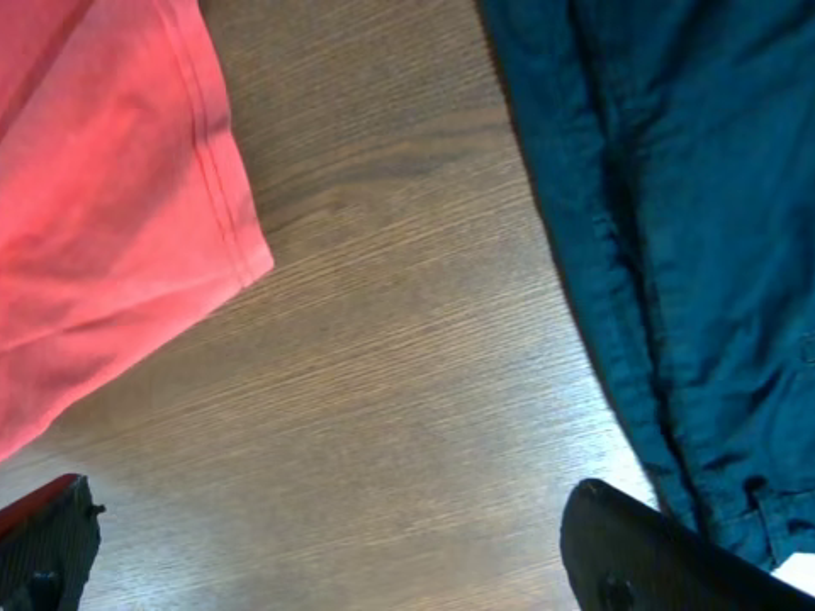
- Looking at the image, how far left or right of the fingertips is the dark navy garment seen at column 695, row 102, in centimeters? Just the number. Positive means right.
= +14.9
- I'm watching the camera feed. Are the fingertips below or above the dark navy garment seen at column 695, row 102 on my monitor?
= below
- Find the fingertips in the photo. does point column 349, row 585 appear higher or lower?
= lower
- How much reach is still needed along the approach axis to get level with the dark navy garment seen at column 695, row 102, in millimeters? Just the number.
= 167
